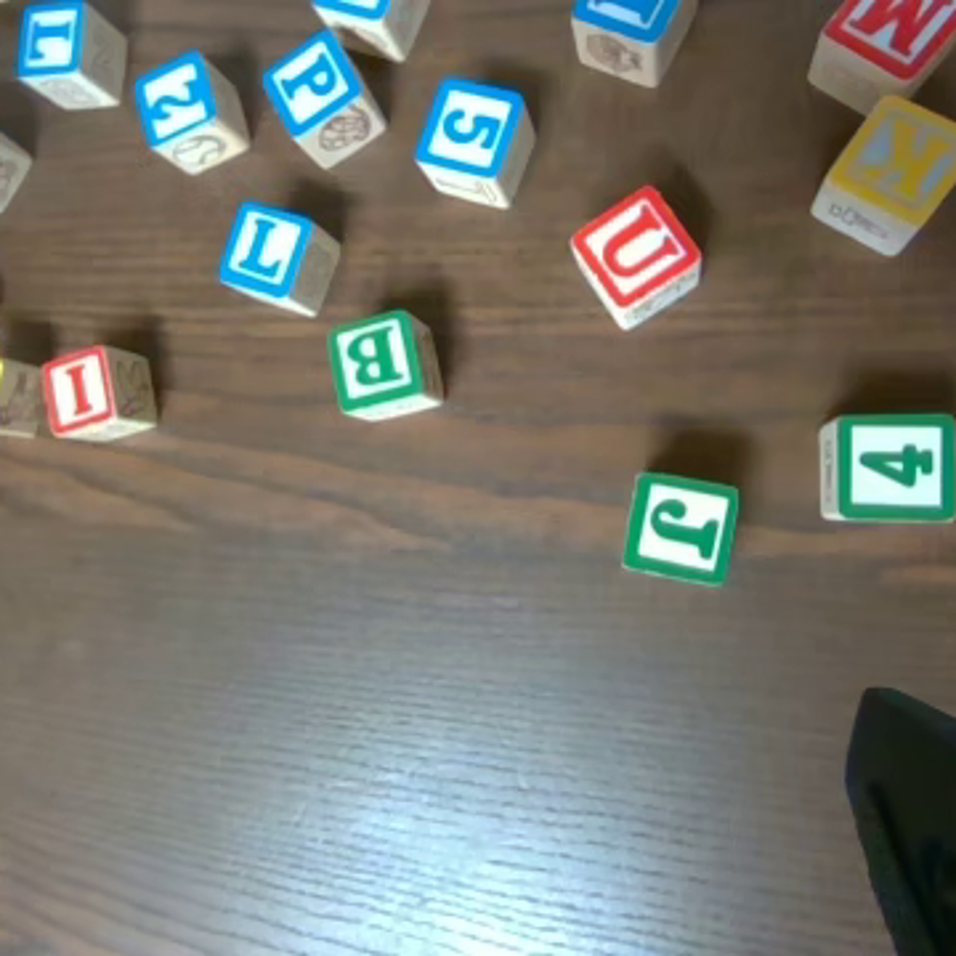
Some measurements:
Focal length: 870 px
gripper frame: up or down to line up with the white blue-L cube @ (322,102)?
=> Shift up.
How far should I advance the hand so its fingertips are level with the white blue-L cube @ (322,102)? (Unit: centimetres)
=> Looks like 26.0cm.
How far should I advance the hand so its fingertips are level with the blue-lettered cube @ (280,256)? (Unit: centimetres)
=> Looks like 23.9cm.
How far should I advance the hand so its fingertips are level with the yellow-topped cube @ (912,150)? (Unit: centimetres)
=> Looks like 19.0cm.
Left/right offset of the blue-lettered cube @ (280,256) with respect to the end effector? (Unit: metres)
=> That's 0.038m left.
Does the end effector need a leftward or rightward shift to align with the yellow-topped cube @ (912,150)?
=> Right!
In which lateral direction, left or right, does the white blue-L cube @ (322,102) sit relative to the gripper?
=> Left for the white blue-L cube @ (322,102).
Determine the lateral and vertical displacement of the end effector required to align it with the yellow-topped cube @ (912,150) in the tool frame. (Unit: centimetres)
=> It's 15.1cm right and 5.4cm up.
